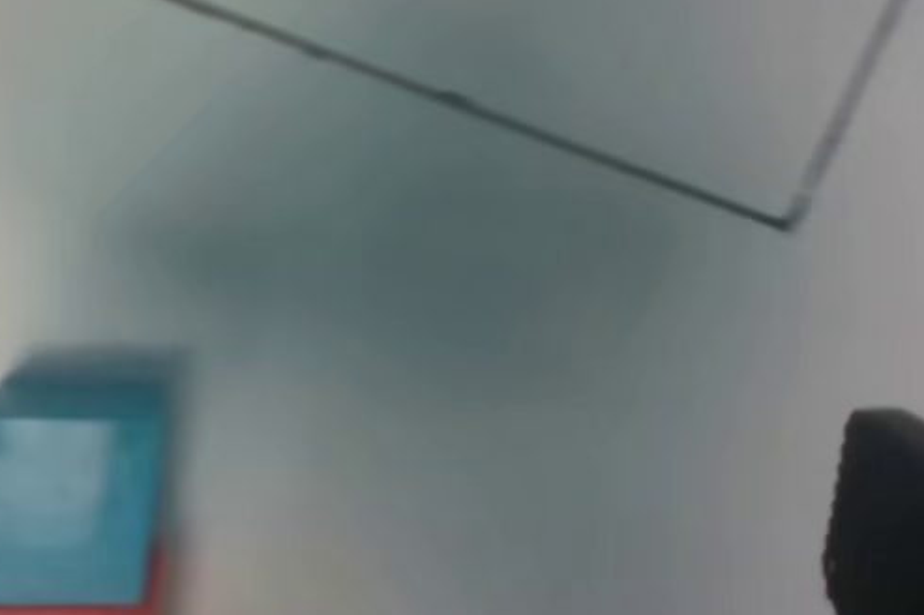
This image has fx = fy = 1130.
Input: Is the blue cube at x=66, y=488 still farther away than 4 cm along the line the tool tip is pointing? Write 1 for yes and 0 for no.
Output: 1
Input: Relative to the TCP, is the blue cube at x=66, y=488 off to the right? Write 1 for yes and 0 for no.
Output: 0
